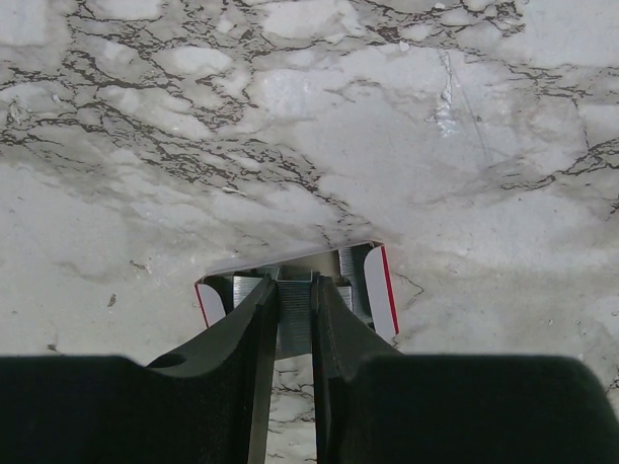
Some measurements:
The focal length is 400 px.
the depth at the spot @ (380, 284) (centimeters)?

15.3 centimetres.

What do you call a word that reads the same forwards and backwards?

It is called a palindrome.

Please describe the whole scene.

A black gripper reaches in from the bottom of the view over a white surface with dark, marble-like veins. Its tips are at a small open box holding grey, finely ridged strips. The rest of the surface is mostly clear.

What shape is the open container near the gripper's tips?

Roughly rectangular

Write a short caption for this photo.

Gripper reaching into a small box

